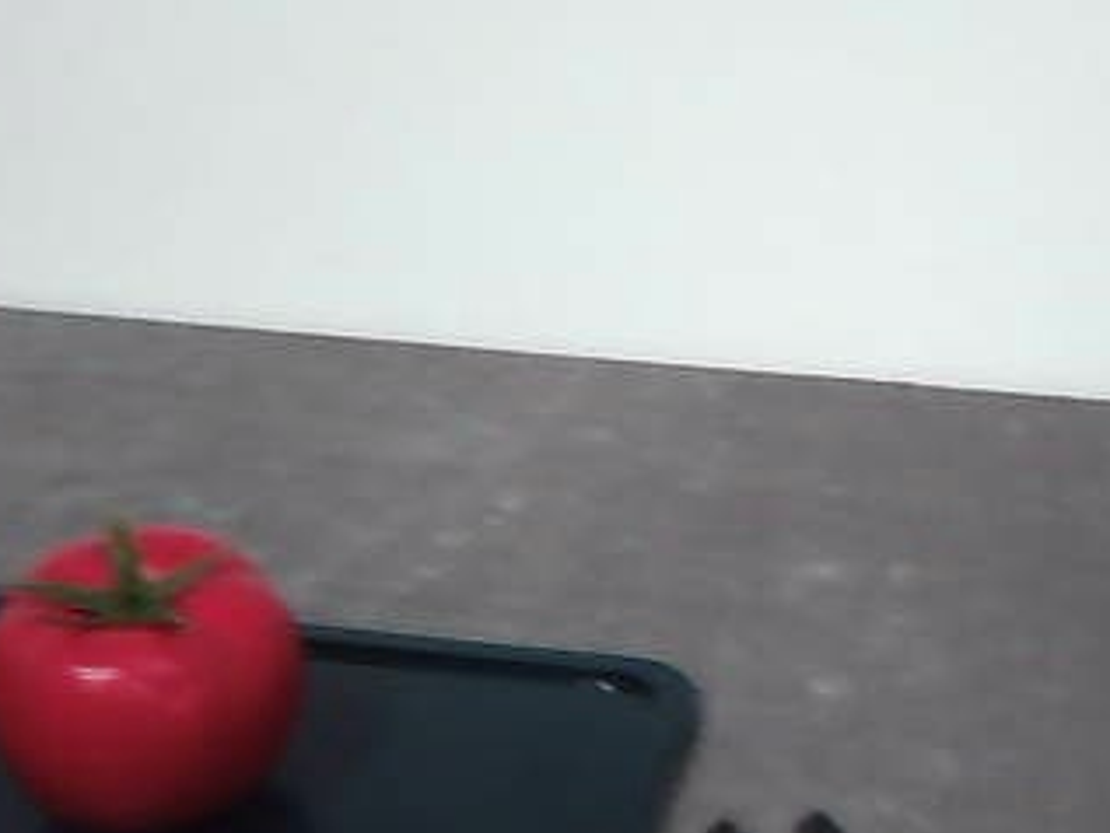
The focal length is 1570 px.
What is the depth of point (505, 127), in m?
0.730
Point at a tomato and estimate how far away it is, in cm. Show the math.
Pixel: (141, 656)
Edge pixels: (73, 543), (208, 813)
Size in the image = sqrt((208 - 73)**2 + (813 - 543)**2) = 302 px
Real size ~ 8.1 cm
Distance from the camera = focal length * real size / size in the image = 1570 * 8.1 / 302 = 42.1 cm
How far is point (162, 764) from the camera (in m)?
0.390
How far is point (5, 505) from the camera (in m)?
0.600
